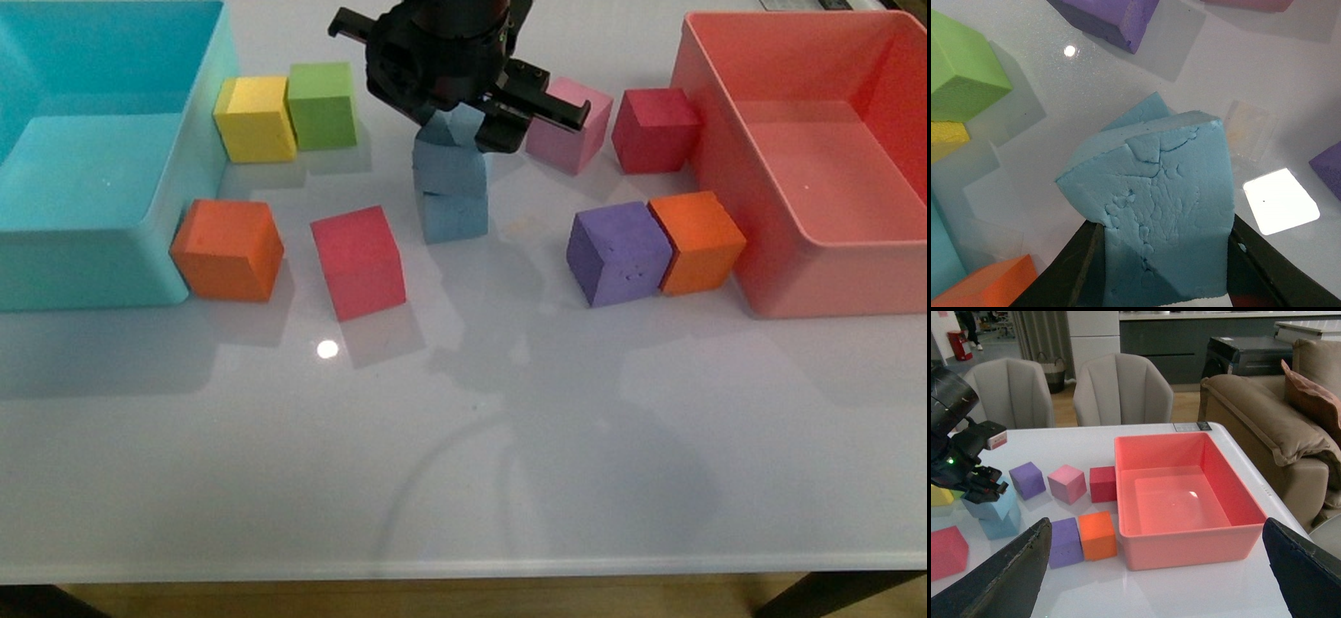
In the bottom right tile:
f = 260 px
From the end effector fingertips to the salmon bin near column 1187, row 544 it is 32.9 cm.
